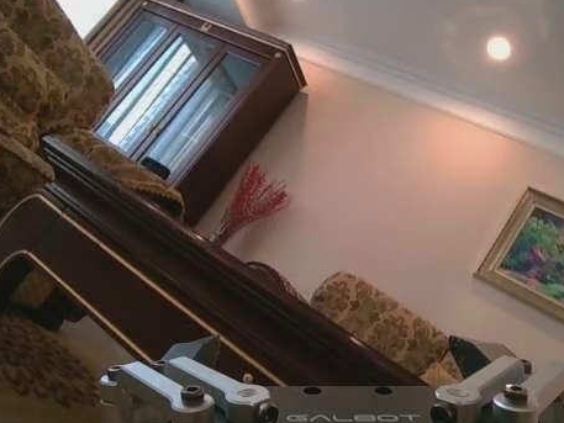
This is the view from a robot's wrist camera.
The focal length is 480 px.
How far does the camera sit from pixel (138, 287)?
798 millimetres
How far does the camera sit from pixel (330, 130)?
3639 millimetres
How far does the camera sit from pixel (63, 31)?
2029 millimetres
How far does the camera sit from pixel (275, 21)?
4292 millimetres
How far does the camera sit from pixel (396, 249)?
3043 millimetres
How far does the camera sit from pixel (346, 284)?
2725 millimetres
